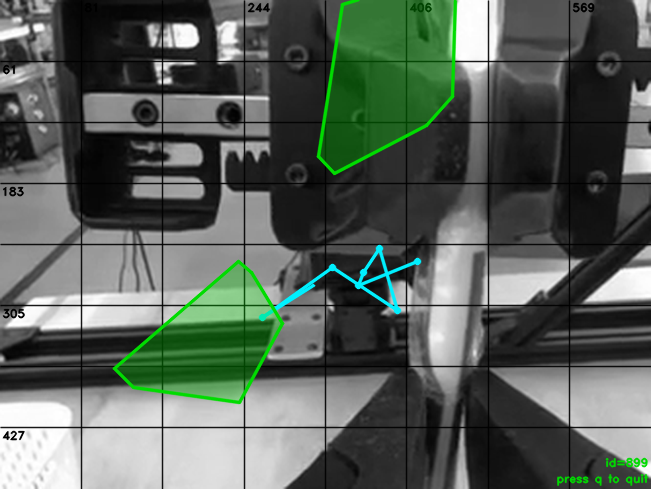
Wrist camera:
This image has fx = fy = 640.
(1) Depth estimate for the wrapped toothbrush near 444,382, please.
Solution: 0.099 m.
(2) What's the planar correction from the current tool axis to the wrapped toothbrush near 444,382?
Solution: Right by 0.001 m, up by 0.007 m.
